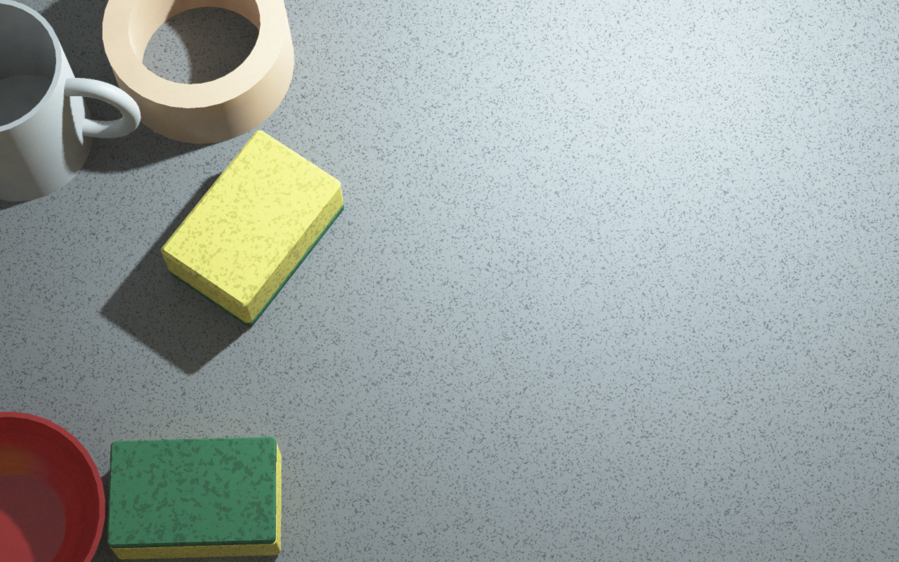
Q1. i need the depth for the sponge at (x=253, y=227)
(in cm) A rough figure will do. Just the number.
A1. 109

Q2. i need the depth for the mug at (x=58, y=118)
(in cm) A rough figure will do. Just the number.
A2. 108

Q3. i need the depth for the point at (x=138, y=534)
(in cm) A rough figure will do. Just the number.
A3. 103

Q4. i need the depth for the point at (x=130, y=553)
(in cm) A rough figure will do. Just the number.
A4. 104

Q5. i need the depth for the point at (x=150, y=491)
(in cm) A rough figure will do. Just the number.
A5. 104

Q6. i need the depth for the point at (x=234, y=106)
(in cm) A rough figure will do. Just the number.
A6. 111

Q7. How far from the sponge at (x=253, y=227) is the mug at (x=58, y=118) (cm)? A rough figure will do. Just the number.
A7. 12

Q8. Tell me if the point at (x=237, y=252) is nearer to the camera than 230cm.
A8. yes

